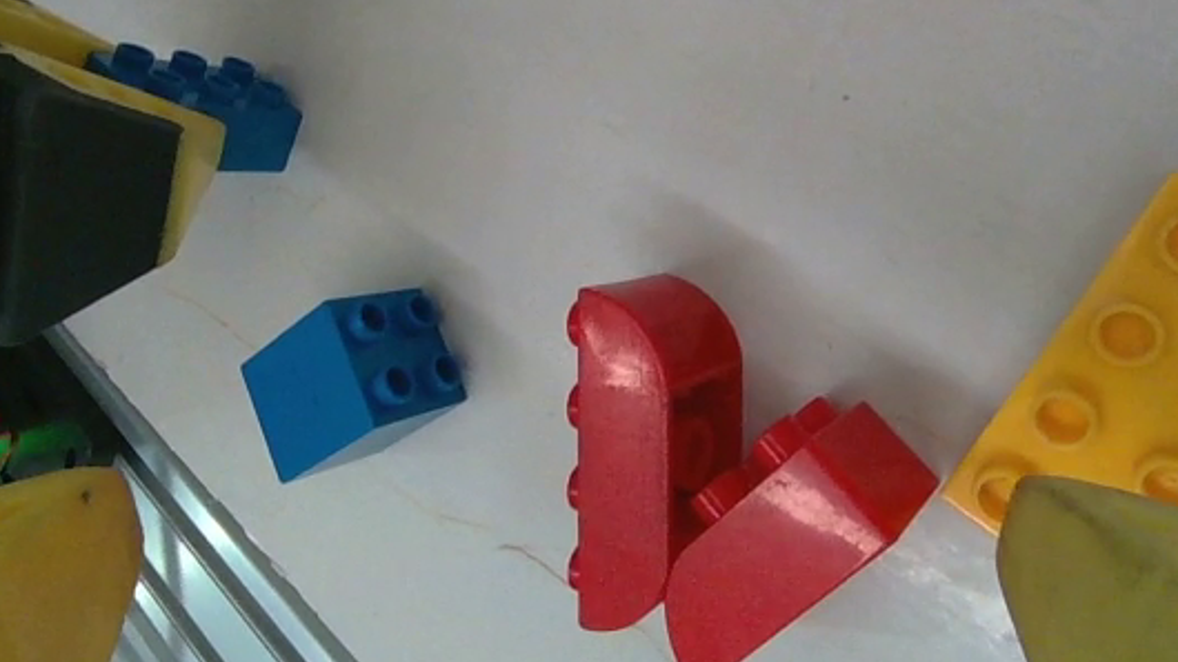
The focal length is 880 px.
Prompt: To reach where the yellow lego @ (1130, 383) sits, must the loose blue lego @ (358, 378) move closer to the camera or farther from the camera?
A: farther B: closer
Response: B

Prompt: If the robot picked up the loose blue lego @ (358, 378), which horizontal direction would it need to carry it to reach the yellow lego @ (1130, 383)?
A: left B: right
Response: B

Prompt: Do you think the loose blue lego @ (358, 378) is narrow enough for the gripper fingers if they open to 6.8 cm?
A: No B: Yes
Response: B

